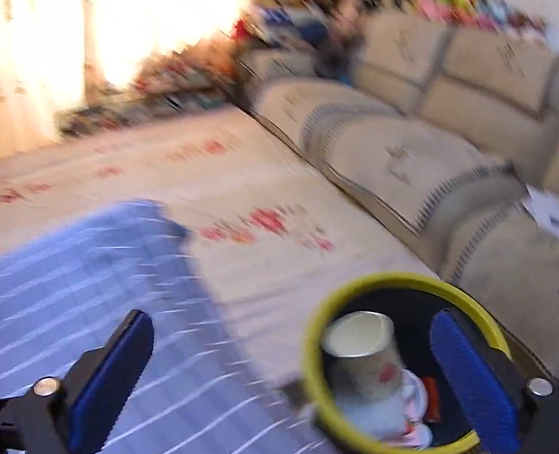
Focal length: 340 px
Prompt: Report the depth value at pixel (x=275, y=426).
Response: Estimated at 21.1 centimetres.

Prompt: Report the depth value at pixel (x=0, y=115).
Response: Estimated at 182.6 centimetres.

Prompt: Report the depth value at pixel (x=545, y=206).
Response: Estimated at 85.8 centimetres.

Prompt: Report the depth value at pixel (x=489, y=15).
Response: Estimated at 125.0 centimetres.

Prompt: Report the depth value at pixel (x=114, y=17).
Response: Estimated at 193.8 centimetres.

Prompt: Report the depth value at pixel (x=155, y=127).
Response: Estimated at 206.1 centimetres.

